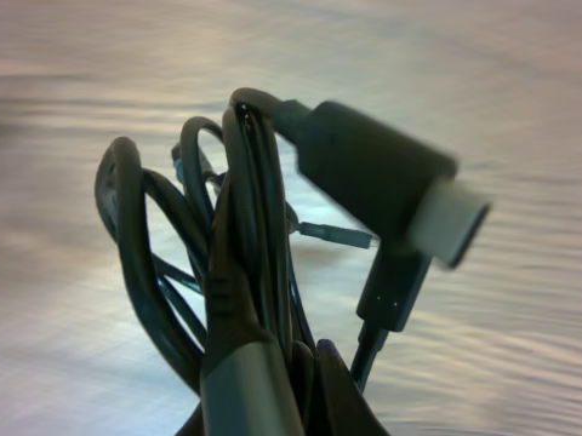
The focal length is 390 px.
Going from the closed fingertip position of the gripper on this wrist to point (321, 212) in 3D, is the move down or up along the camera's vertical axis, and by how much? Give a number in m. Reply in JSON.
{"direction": "up", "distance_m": 0.038}

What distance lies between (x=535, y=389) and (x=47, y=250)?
352mm

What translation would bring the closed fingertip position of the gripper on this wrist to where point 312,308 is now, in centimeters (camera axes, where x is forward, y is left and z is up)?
(17.7, -1.4, -2.8)

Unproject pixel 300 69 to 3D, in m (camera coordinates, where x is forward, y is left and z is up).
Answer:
(0.291, -0.007, 0.110)

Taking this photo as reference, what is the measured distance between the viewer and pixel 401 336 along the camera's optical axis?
0.892 ft

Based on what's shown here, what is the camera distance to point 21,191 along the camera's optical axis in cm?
27.6

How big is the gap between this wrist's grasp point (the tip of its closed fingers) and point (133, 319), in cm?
20.7

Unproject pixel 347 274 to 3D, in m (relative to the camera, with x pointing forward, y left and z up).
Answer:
(0.275, -0.040, -0.039)

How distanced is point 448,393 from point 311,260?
13.1 centimetres

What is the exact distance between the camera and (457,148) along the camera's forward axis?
0.944 ft

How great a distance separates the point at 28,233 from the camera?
0.895 ft

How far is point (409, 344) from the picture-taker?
271mm

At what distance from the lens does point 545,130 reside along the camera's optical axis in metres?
0.291

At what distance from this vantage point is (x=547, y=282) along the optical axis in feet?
0.915

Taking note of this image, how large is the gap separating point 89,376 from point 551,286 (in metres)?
0.328

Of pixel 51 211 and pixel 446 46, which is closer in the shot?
pixel 51 211

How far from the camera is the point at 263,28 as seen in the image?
29.4cm

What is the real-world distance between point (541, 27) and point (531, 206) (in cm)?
14.2

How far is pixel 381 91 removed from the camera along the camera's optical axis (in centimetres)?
29.1

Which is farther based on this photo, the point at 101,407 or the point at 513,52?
the point at 513,52

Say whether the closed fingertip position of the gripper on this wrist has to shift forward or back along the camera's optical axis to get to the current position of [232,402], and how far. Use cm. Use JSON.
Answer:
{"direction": "back", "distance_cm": 3.3}

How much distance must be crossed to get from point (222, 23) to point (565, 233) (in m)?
0.298

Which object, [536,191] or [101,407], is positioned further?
[536,191]

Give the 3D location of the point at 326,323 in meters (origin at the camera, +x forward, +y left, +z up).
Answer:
(0.272, -0.025, -0.073)

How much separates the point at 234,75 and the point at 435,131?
15.4cm
